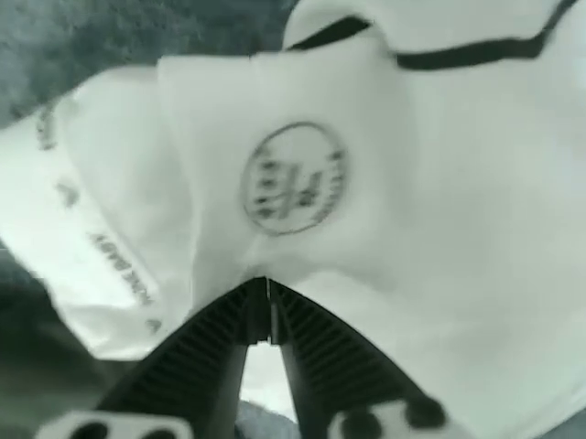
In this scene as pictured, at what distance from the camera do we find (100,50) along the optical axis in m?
0.113

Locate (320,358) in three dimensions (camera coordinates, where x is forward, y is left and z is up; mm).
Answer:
(111, -8, -37)

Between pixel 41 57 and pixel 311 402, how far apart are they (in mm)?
115

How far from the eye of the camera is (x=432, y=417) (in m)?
0.086

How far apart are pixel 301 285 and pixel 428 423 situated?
0.074 metres

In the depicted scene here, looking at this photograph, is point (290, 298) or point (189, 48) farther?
point (290, 298)

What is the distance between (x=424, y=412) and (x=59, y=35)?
0.131 m

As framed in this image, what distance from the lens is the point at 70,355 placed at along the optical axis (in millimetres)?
130

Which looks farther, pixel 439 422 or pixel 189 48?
pixel 189 48

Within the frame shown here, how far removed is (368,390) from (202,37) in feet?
0.330

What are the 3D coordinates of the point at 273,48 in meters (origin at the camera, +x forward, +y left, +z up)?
(0.116, 0.005, 0.048)

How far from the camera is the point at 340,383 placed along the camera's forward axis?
102 millimetres

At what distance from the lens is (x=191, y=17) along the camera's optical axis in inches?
4.35

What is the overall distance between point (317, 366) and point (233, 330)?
0.098 ft

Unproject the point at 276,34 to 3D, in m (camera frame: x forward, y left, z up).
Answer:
(0.113, 0.004, 0.051)

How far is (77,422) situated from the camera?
0.081 metres

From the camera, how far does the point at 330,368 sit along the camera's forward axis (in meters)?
0.107

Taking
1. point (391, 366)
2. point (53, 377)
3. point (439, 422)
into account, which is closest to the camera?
point (439, 422)

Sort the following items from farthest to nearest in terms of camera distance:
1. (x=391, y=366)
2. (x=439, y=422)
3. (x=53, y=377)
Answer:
(x=53, y=377), (x=391, y=366), (x=439, y=422)

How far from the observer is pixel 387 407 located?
0.291 ft

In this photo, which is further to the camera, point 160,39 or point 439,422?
point 160,39

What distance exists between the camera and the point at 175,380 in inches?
4.04

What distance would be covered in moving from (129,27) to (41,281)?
0.088m
